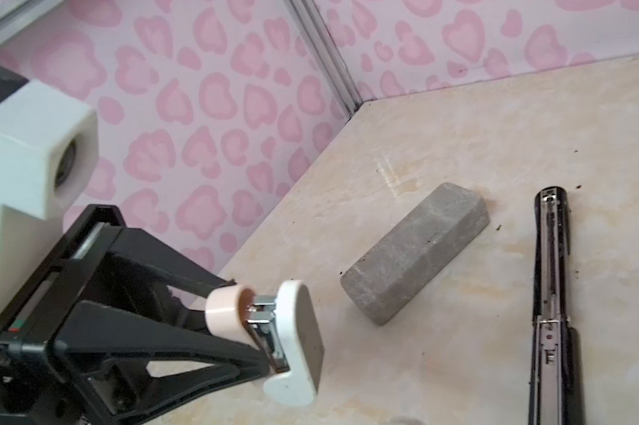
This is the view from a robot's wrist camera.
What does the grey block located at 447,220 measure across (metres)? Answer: 0.066 metres
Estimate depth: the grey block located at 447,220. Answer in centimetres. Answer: 43.5 centimetres
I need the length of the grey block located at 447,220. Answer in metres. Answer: 0.161 metres
